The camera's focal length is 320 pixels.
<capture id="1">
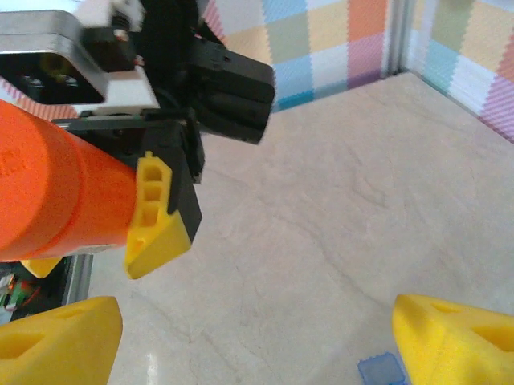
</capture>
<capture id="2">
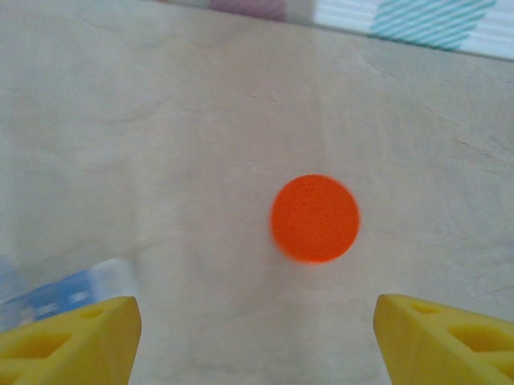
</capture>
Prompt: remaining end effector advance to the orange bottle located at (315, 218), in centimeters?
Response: 8.6 cm

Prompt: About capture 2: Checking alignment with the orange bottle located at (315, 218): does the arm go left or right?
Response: Right

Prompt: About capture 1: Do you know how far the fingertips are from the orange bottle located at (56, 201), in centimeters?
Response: 7.0 cm

